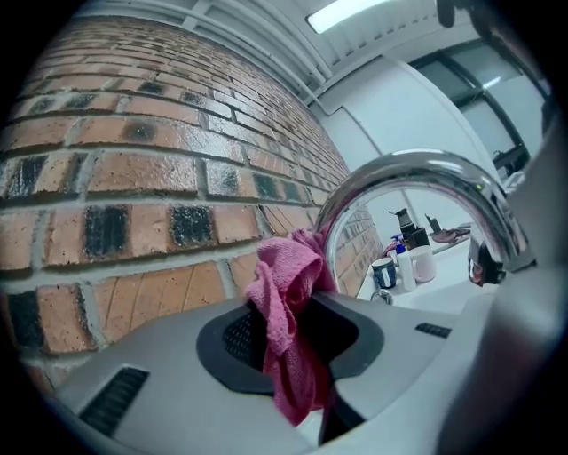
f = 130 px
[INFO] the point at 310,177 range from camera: 0.37 meters
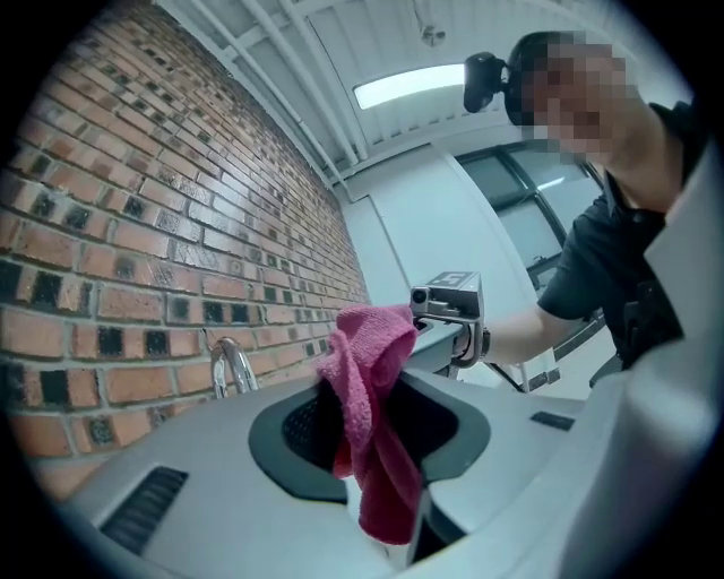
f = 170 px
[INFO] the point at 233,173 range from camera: 0.43 meters
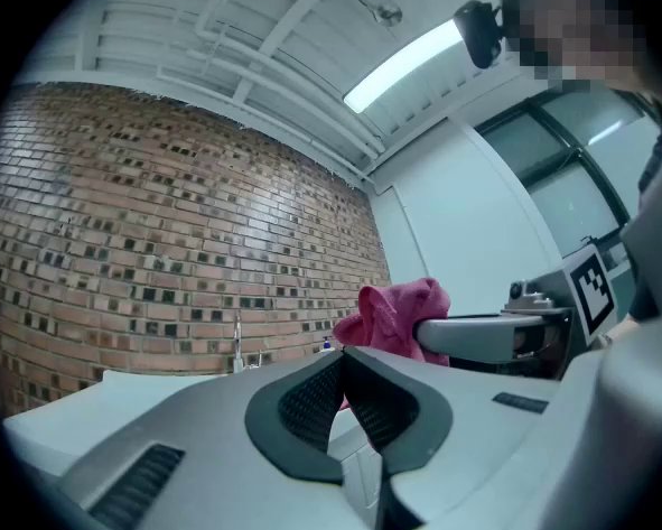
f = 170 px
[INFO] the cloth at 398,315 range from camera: 0.13 meters
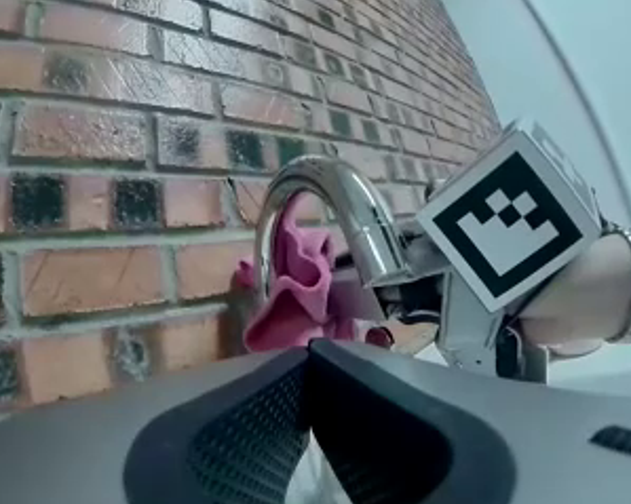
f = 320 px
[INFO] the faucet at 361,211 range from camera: 0.13 meters
